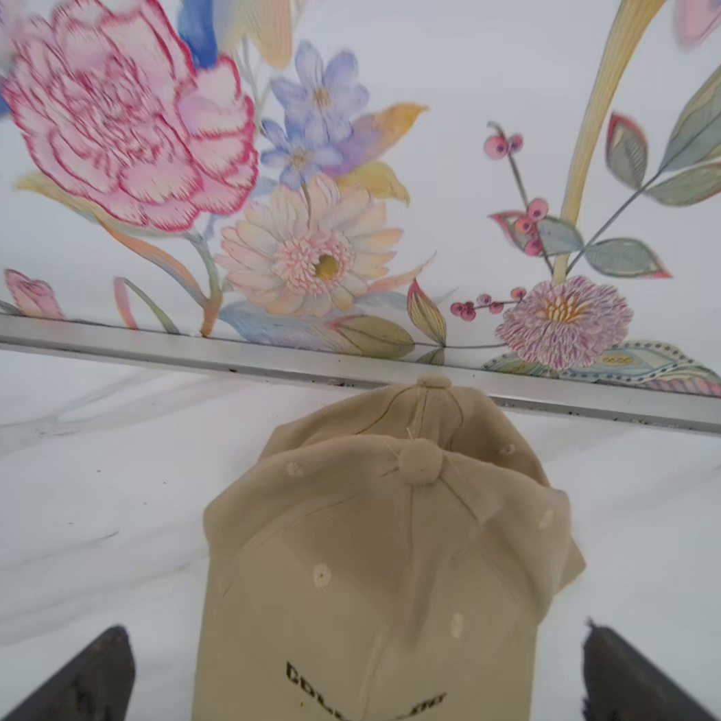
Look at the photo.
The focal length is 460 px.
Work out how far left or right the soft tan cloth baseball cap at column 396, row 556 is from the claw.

1.6 cm to the right, approximately.

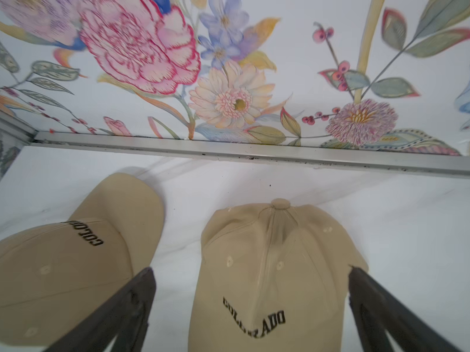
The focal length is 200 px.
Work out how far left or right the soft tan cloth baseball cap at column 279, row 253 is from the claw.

2.3 cm to the right, approximately.

